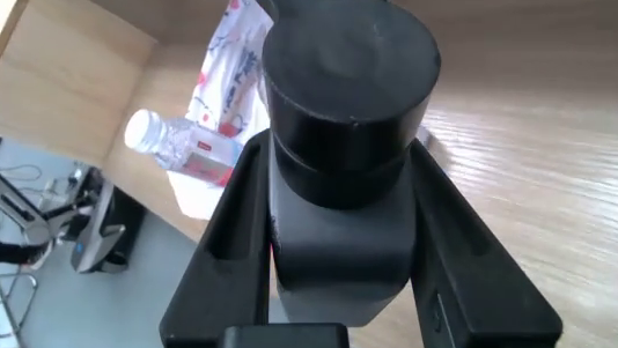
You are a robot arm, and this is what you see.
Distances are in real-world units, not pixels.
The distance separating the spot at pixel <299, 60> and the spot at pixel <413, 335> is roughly 0.318 metres.
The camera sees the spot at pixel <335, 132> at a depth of 0.066 metres.
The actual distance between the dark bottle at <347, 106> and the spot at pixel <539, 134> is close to 0.318 metres.
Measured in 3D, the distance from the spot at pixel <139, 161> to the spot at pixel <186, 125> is 0.441 metres.
